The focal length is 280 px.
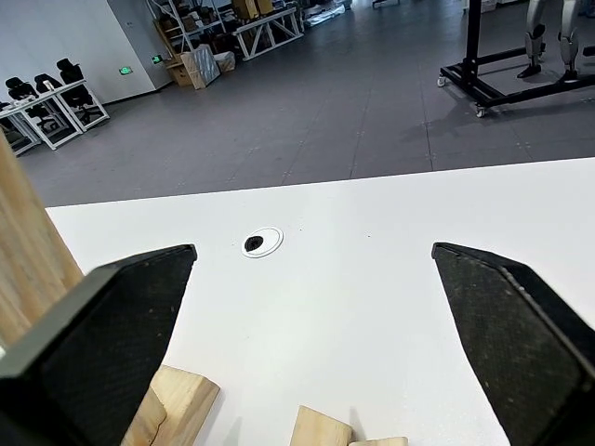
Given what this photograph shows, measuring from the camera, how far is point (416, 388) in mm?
207

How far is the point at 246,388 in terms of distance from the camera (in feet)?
0.778

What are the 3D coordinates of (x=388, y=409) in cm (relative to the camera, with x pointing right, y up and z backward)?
(5.6, -12.4, -20.2)

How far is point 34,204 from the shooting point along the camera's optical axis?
0.144 m

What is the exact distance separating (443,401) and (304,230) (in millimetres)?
236

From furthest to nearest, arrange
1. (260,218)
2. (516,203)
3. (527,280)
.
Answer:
(260,218) → (516,203) → (527,280)

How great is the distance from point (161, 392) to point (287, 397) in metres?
0.100

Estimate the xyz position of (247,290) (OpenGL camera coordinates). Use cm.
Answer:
(-7.0, -6.2, -32.2)

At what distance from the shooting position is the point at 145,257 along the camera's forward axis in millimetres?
76

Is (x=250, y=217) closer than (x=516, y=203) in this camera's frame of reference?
No

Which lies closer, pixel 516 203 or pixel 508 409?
pixel 508 409

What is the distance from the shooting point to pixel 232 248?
15.14 inches

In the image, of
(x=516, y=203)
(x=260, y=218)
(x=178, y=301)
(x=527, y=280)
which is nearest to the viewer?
(x=527, y=280)

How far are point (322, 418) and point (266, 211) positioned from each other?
29.6 cm

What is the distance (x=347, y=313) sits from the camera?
0.267 m

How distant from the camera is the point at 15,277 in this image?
0.137 metres

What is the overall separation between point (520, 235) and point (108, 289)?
0.332m

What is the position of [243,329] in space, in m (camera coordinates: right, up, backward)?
(-0.067, -0.094, -0.285)

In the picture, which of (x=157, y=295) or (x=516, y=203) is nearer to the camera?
(x=157, y=295)

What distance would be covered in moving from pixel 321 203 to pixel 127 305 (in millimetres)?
352

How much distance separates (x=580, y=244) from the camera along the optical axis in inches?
10.02

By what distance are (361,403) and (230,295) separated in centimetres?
18.1

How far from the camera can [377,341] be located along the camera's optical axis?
0.240 metres
